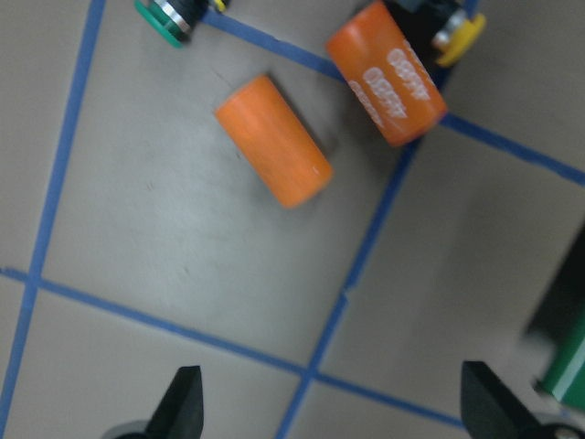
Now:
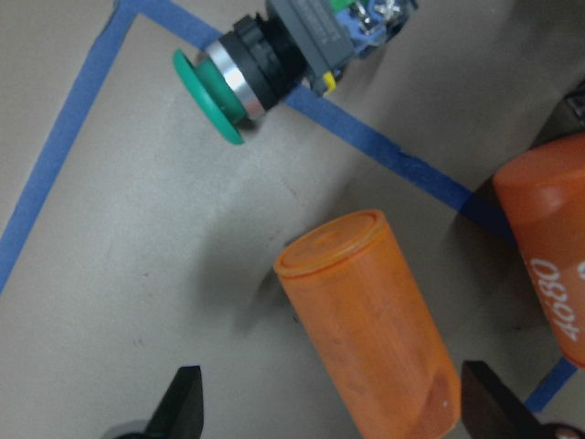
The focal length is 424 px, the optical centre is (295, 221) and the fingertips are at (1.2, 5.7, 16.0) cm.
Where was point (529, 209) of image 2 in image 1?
[343, 49]
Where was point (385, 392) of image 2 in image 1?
[281, 167]
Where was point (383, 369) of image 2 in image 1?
[277, 154]
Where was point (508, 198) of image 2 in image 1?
[331, 50]
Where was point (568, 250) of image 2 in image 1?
[358, 68]
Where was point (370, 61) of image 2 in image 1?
out of view
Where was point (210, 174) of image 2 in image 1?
[170, 71]
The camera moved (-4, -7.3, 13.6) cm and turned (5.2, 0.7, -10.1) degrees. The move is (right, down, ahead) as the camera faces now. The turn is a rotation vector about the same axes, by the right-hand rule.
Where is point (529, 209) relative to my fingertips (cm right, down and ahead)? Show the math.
Same point in image 1: (343, 49)
Lens distortion: small
Without the rotation = (343, 49) rotated by (-5.2, -0.7, 10.1) degrees = (362, 103)
Parallax in x = 362 − 529 = -167 px
Pixels from centre = 362 − 295 = 67 px
Depth = (focal length × move right − pixels from centre × move ahead) / parallax = (424 × (-4) − 67 × 13.6) / (-167) = (-1696 − 911.2) / (-167) = -2607.2 / (-167) = 15.6 cm
Right of the camera = (x − centre x) × depth / focal length = (529 − 295) × 15.6 / 424 = 8.6 cm
Down from the camera = (y − centre y) × depth / focal length = (209 − 221) × 15.6 / 424 = -0.4 cm
Offset = (right, down, depth) − fingertips = (8.6, -0.4, 15.6) − (1.2, 5.7, 16.0) = (7.4, -6.1, -0.4) cm
Is that point where the fingertips would close? no
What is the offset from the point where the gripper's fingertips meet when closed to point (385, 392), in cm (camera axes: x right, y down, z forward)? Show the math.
Same point in image 1: (281, 167)
Lens distortion: small
Without the rotation = (281, 167) rotated by (-5.2, -0.7, 10.1) degrees = (282, 203)
Parallax in y = 203 − 392 = -189 px
Pixels from centre = 203 − 221 = -18 px
Depth = (focal length × move down − pixels from centre × move ahead) / parallax = (424 × (-7.3) − (-18) × 13.6) / (-189) = (-3095.2 − (-244.8)) / (-189) = -2850.4 / (-189) = 15.1 cm
Right of the camera = (x − centre x) × depth / focal length = (385 − 295) × 15.1 / 424 = 3.2 cm
Down from the camera = (y − centre y) × depth / focal length = (392 − 221) × 15.1 / 424 = 6.1 cm
Offset = (right, down, depth) − fingertips = (3.2, 6.1, 15.1) − (1.2, 5.7, 16.0) = (2.0, 0.4, -0.9) cm
Is that point where the fingertips would close? yes
